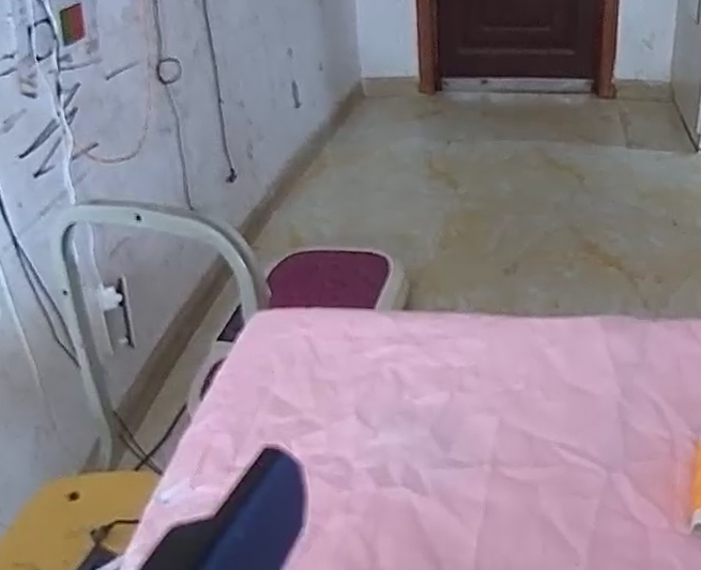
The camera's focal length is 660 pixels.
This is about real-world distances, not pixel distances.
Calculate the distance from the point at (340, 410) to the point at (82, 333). About 20.0 inches.
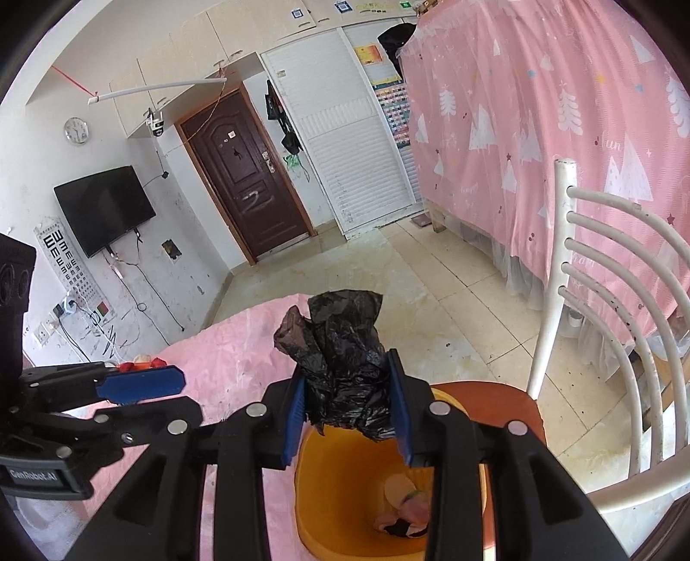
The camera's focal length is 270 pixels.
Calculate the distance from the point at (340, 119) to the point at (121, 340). About 92.8 inches.
